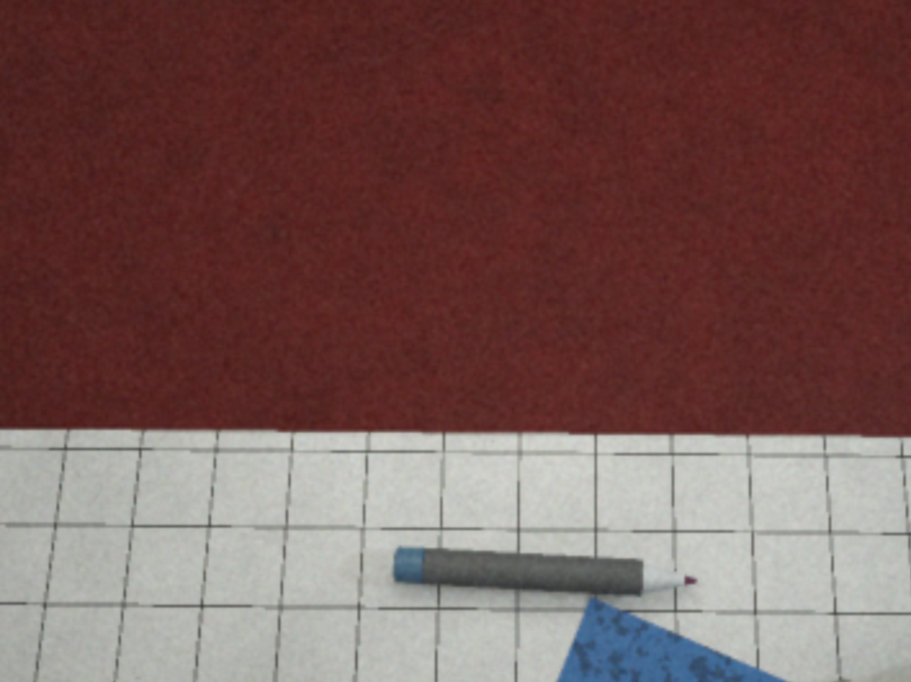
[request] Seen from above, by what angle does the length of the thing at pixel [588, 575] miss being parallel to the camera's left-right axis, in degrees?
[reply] Roughly 4°.
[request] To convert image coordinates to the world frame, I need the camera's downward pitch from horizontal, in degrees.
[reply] Roughly 73°.
